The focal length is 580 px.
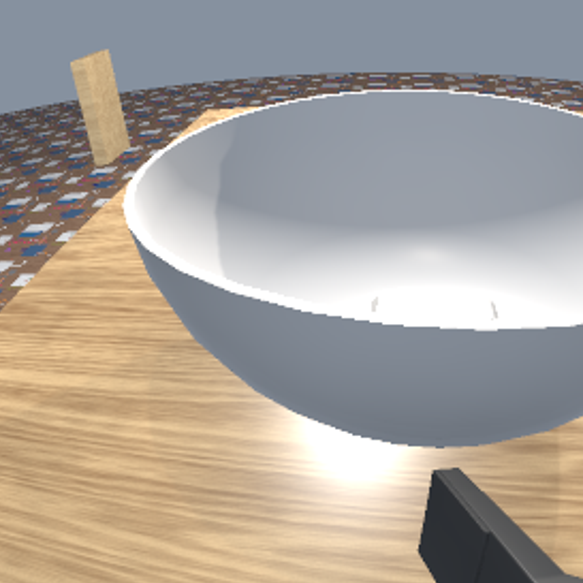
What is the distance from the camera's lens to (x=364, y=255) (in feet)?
0.867

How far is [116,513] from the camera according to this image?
0.162 meters

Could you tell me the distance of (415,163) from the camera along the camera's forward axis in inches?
10.61

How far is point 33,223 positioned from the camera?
2.362 meters

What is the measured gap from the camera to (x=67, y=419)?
7.90 inches

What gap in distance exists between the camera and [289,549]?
14.9cm

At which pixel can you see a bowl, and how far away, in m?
(428, 231), 0.266 m

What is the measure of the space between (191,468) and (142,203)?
0.087 m

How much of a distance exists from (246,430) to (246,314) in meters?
0.083

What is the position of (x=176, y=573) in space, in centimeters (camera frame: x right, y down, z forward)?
(-3.0, 7.7, 14.4)

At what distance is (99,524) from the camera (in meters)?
0.159

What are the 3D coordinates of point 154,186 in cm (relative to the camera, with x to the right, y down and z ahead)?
(-4.7, -3.7, 19.7)

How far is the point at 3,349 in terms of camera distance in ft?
0.801

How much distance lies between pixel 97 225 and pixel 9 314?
0.335 ft
